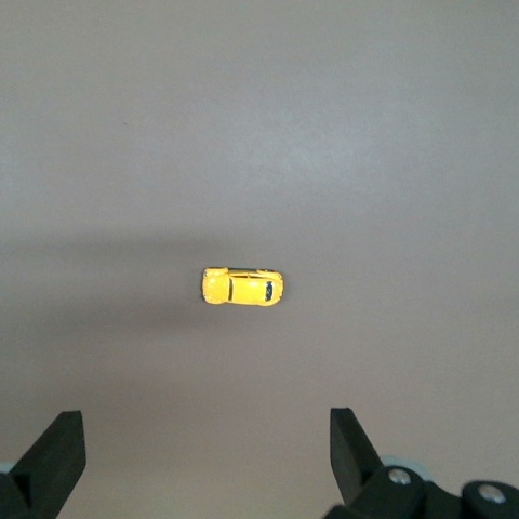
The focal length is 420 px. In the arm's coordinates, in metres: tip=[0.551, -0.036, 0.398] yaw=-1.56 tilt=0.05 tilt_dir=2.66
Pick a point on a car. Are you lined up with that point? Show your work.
Car: at (242, 287)
Where the gripper would land: (232, 257)
Error right in the picture ≈ 0.015 m
Error up in the picture ≈ -0.034 m
Picture right, in the arm's axes = (cos(yaw), sin(yaw)) = (cos(-1.56), sin(-1.56)) = (0.011, -1.000)
Picture up, in the arm's axes = (-sin(yaw), cos(yaw)) = (1.000, 0.011)
Move = error right × picture right + error up × picture up = 0.015 × (0.011, -1.000) + (-0.034) × (1.000, 0.011) = (-0.034, -0.015) m
Goal = tip + move = (0.551, -0.036) + (-0.034, -0.015) = (0.517, -0.051) m
Length of the move = √((-0.034)² + (-0.015)²) = 0.037 m
Lined up (within 0.02 m)? 0.037 ≥ 0.02, so no
